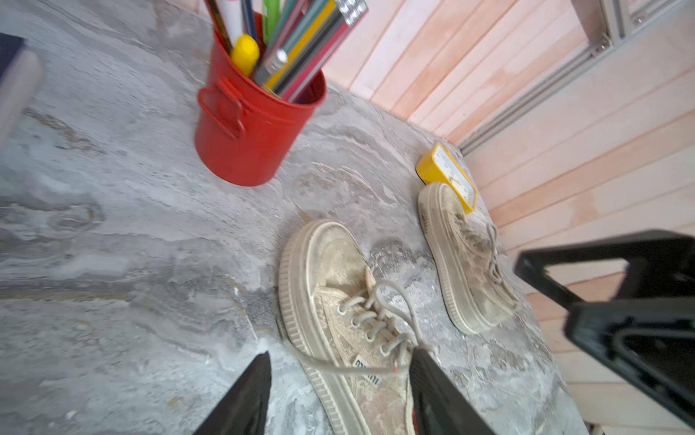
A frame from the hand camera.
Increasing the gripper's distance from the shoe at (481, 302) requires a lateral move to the left.
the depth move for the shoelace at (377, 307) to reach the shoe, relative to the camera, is farther
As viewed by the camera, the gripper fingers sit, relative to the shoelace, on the left.
